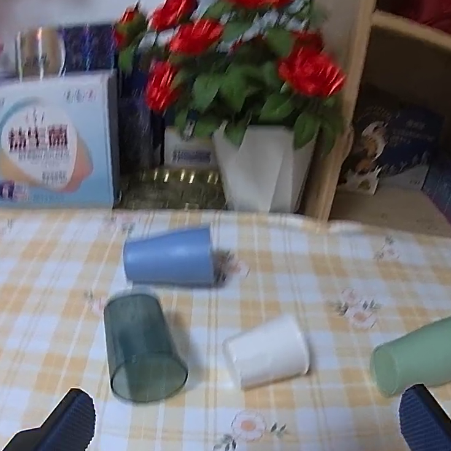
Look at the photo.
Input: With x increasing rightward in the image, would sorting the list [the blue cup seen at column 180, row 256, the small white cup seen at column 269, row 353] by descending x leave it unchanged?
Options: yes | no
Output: no
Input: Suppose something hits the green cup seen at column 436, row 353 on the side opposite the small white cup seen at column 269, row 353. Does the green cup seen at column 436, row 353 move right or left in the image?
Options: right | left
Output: left
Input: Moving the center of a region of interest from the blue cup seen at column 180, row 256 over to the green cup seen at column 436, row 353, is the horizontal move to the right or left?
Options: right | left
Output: right
